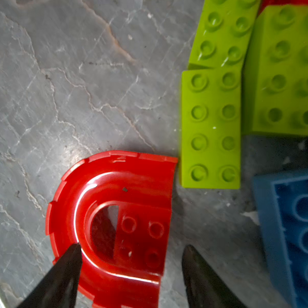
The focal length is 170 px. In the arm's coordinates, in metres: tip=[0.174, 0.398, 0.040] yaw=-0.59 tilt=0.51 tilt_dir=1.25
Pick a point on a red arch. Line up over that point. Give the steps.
Red arch: at (109, 181)
Where the gripper would land: (133, 244)
Offset right in the picture ≈ -0.016 m
Offset up in the picture ≈ 0.034 m
Picture right, in the arm's axes = (cos(yaw), sin(yaw)) = (cos(-0.59), sin(-0.59)) = (0.831, -0.556)
Picture up, in the arm's axes = (-sin(yaw), cos(yaw)) = (0.556, 0.831)
Move = offset right * picture right + offset up * picture up = -0.016 * (0.831, -0.556) + 0.034 * (0.556, 0.831) = (0.006, 0.037) m
Goal = tip + move = (0.174, 0.398) + (0.006, 0.037) = (0.180, 0.435) m
Distance to move = sqrt(0.006^2 + 0.037^2) = 0.037 m
Already lined up (within 0.02 m)? 0.037 >= 0.02, so no
